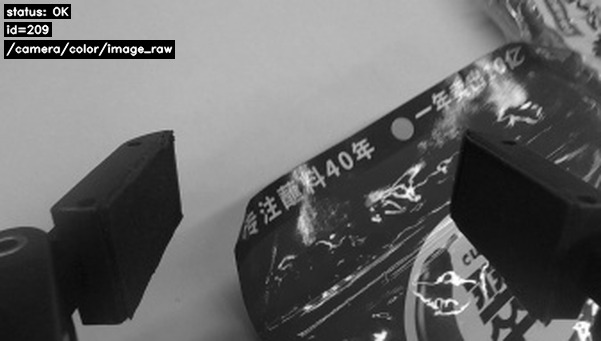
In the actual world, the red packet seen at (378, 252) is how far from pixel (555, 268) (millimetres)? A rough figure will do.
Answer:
56 mm
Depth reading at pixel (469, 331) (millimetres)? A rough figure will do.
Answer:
122 mm
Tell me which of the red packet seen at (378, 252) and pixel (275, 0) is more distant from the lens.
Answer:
Pixel (275, 0)
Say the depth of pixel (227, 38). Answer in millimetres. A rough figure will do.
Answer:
198 mm
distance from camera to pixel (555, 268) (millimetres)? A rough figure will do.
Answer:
75 mm
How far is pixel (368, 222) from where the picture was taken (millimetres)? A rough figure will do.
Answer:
128 mm
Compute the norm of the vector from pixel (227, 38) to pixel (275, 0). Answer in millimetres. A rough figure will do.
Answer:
44 mm
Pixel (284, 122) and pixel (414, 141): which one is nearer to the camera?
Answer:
Pixel (414, 141)
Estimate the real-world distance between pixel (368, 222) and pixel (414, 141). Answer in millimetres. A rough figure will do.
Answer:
34 mm
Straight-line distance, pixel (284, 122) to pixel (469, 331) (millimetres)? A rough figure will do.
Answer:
107 mm
